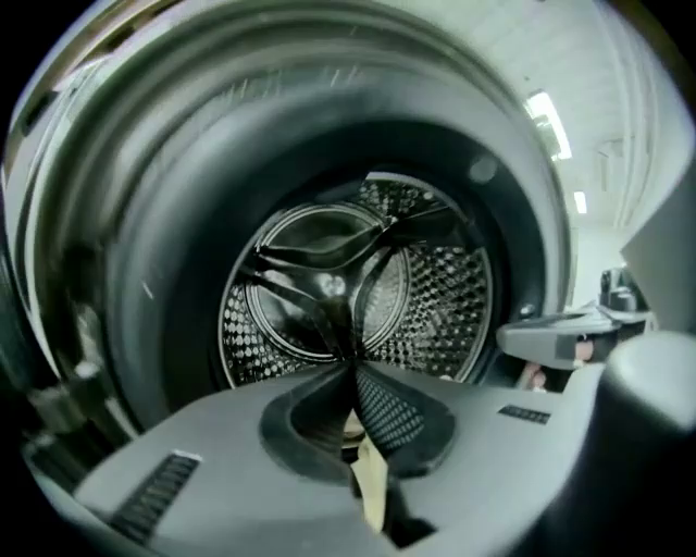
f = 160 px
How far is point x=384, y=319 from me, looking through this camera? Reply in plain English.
Around 57.3cm.

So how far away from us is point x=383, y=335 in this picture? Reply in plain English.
Around 56.7cm.

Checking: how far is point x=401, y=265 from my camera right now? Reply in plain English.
The depth is 56.9cm.

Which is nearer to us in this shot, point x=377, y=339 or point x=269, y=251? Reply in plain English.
Point x=269, y=251 is closest.

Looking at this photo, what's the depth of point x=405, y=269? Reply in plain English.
Estimated at 56.3cm.

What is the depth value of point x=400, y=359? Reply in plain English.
48.4cm.

